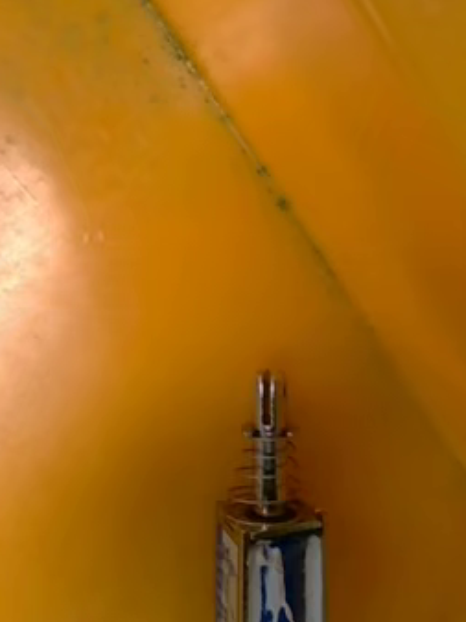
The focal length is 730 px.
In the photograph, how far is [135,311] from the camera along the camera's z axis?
123 mm

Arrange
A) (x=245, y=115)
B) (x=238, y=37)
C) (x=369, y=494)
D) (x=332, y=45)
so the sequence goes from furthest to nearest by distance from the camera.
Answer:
(x=369, y=494)
(x=245, y=115)
(x=238, y=37)
(x=332, y=45)

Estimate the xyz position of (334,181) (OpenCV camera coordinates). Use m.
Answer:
(0.013, -0.017, 0.093)

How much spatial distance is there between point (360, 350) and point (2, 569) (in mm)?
74

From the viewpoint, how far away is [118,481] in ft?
0.418

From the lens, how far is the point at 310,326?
126mm

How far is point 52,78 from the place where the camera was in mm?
116

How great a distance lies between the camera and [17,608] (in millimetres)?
129

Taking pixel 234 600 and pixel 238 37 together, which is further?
pixel 234 600

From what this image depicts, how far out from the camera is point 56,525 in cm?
12.7

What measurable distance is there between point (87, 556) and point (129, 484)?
0.051 feet

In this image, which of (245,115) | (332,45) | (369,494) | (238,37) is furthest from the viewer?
(369,494)

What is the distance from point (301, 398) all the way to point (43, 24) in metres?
0.075

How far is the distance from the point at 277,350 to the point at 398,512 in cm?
3.9

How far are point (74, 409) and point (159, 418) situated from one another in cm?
1.5

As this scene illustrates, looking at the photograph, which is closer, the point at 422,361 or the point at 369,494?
the point at 422,361

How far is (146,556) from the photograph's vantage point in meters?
0.130

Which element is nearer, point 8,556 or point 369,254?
point 369,254

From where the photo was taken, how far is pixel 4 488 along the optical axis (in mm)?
126

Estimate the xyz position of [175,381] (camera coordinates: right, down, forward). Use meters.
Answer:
(-0.010, 0.012, 0.126)

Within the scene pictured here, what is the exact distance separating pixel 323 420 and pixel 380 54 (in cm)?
8.0

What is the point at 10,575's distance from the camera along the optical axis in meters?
0.128

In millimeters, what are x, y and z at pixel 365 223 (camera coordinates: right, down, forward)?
(17, -11, 93)
